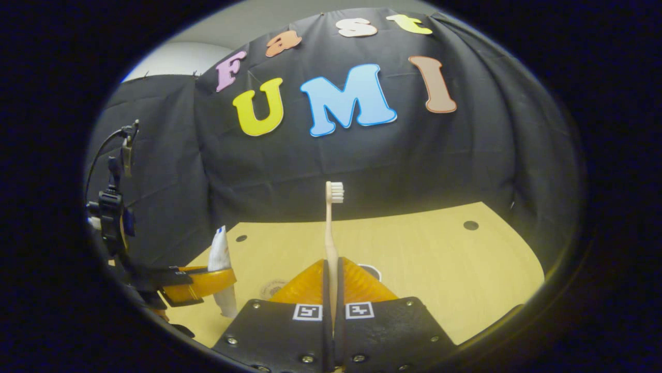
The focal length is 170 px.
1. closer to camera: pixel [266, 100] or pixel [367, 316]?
pixel [367, 316]
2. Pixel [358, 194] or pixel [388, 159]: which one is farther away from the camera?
pixel [358, 194]
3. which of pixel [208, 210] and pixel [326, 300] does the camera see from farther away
pixel [208, 210]
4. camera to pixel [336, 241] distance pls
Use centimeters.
50.4
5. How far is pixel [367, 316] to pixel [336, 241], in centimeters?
44.9
